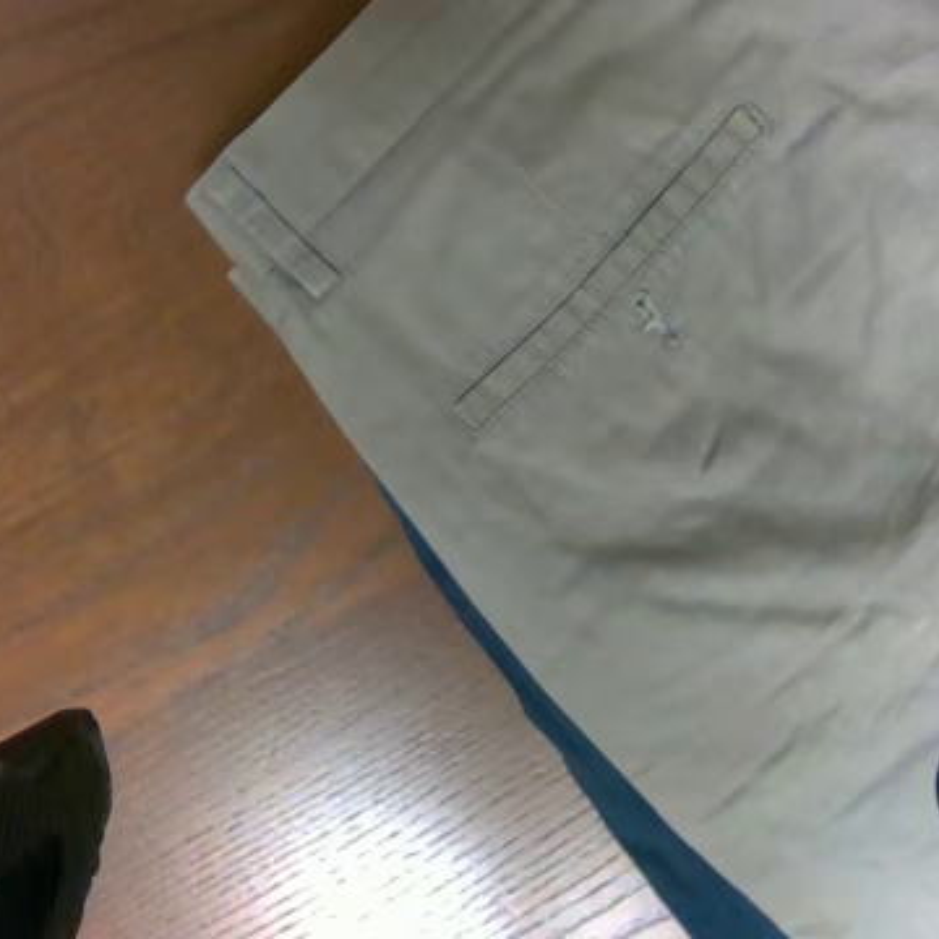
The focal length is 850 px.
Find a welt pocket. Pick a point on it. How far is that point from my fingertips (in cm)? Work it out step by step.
Where the fingertips would meet: at (514, 777), depth ≈ 9.5 cm
Welt pocket: at (742, 129), depth ≈ 27.0 cm
Ahead = object depth - fingertip depth = 27.0 - 9.5 = 17.5 cm
Right of the fingertips ≈ 7.2 cm
Down from the fingertips ≈ -14.3 cm
Distance = √(ahead² + right² + down²) = √(17.5² + 7.2² + (-14.3)²) = 23.7 cm
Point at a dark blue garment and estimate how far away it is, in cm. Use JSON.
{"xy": [689, 875], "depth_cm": 30.7}
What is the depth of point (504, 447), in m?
0.274
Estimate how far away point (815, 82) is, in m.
0.267
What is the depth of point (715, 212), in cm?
27.4
